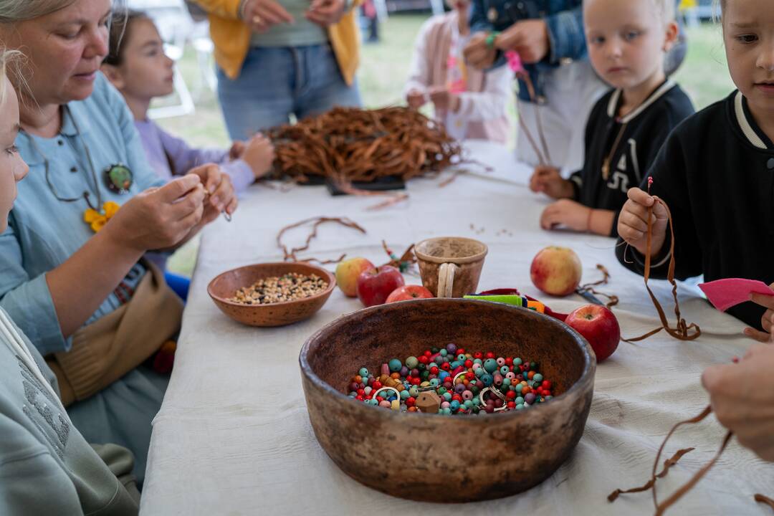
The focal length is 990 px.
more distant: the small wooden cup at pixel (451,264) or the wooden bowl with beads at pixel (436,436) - The small wooden cup.
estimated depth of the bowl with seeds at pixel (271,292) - 155 cm.
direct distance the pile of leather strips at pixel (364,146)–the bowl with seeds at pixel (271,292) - 79 cm.
